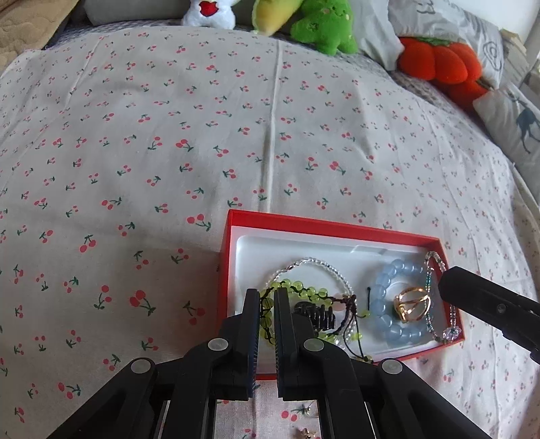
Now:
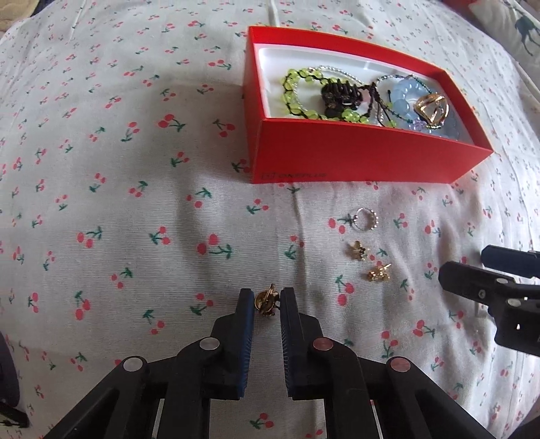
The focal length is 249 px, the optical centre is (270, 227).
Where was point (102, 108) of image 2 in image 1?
[77, 248]
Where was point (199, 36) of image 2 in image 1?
[184, 166]
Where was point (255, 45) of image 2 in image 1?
[233, 228]
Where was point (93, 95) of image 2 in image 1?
[69, 222]
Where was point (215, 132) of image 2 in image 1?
[184, 319]
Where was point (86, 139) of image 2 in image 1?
[61, 286]
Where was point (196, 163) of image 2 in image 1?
[165, 353]
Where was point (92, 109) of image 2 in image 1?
[67, 245]
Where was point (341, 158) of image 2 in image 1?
hidden
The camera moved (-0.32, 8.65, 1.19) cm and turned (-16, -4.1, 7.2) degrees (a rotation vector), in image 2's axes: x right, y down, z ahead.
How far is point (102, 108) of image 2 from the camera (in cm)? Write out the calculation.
In image 1: (77, 248)
Lens distortion: too large to triangulate
Depth ≈ 14.9 cm
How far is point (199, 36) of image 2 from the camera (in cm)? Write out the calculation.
In image 1: (184, 166)
Lens distortion: too large to triangulate
Depth ≈ 18.5 cm
